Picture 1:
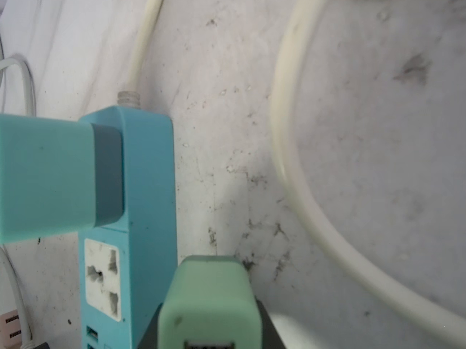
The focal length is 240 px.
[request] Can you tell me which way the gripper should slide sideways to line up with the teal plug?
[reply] left
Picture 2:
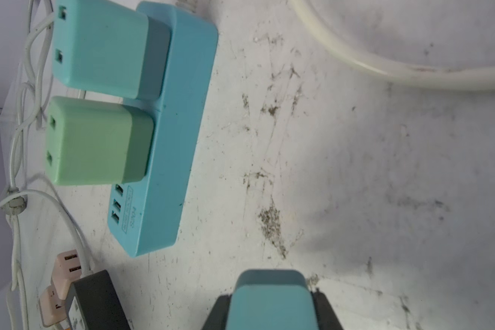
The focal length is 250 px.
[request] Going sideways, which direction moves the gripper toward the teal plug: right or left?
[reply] left
